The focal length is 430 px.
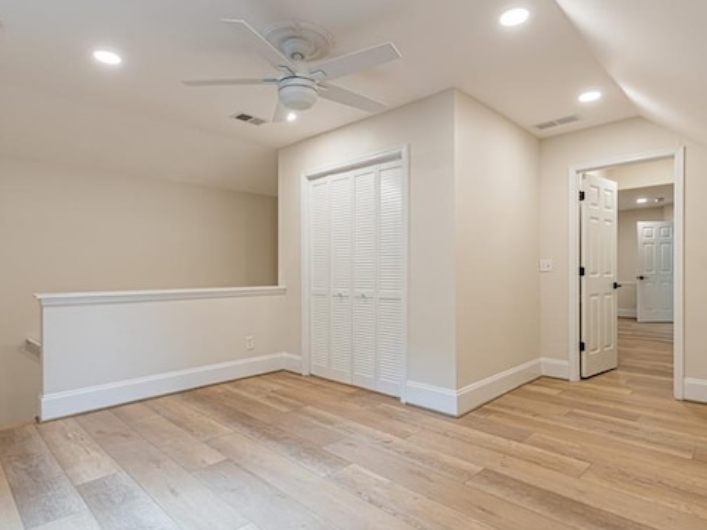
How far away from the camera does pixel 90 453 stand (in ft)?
8.73

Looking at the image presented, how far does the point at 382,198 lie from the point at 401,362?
143 cm

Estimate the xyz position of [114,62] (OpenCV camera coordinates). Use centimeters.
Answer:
(-159, -136, 289)

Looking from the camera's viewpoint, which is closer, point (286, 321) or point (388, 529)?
point (388, 529)

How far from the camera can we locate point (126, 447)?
275 cm

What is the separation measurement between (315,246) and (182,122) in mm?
1741

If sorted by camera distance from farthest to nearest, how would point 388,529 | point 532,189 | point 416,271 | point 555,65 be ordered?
point 532,189
point 416,271
point 555,65
point 388,529

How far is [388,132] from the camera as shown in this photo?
12.2 ft

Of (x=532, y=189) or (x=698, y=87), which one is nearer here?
(x=698, y=87)

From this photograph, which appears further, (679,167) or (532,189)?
(532,189)

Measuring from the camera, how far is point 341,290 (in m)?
4.23

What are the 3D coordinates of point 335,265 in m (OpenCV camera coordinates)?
(-0.17, 0.00, 4.28)

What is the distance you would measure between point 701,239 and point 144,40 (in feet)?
14.3

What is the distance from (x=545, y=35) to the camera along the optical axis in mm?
2481

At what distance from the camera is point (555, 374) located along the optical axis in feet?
14.2

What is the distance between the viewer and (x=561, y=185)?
14.1ft

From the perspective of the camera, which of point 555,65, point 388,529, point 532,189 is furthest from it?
point 532,189

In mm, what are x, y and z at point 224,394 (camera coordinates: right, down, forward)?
(-1129, 1132, 3864)

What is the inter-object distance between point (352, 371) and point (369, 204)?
1.58 metres

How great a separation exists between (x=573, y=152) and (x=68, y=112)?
4.66 meters

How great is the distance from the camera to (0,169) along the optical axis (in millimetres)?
4143

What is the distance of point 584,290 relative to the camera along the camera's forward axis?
4272 mm

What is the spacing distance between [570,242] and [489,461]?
2585mm
